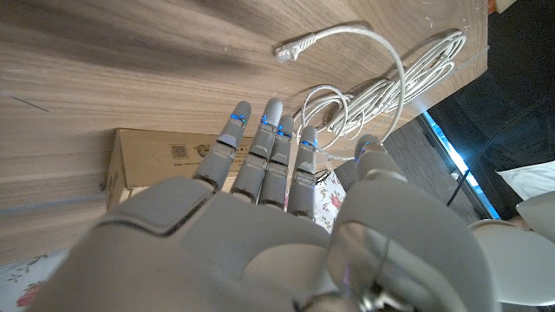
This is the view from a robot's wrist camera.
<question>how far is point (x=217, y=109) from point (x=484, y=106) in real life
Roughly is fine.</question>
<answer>Roughly 199 centimetres in a straight line.</answer>
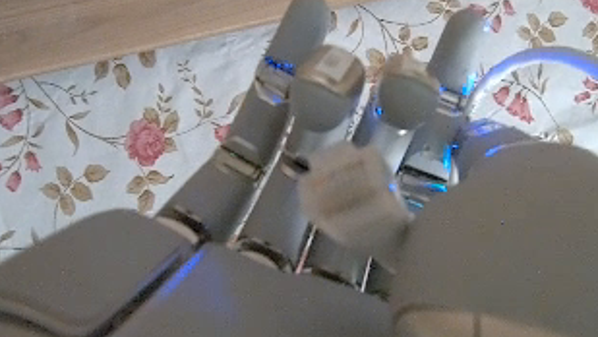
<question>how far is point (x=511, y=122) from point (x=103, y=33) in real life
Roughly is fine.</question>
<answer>Roughly 47 centimetres in a straight line.</answer>
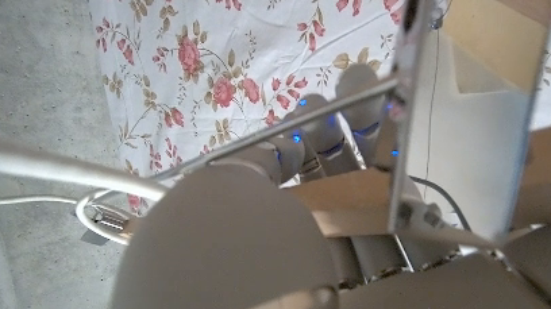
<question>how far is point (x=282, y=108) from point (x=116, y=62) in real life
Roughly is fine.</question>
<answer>Roughly 46 centimetres in a straight line.</answer>
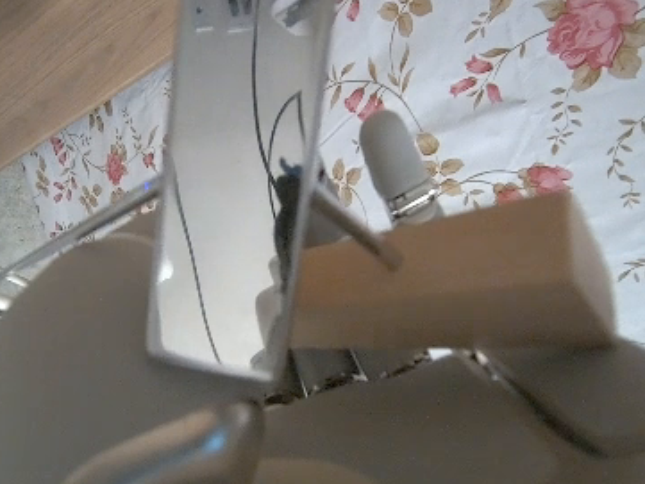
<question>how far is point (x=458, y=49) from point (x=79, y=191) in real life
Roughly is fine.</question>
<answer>Roughly 65 centimetres in a straight line.</answer>
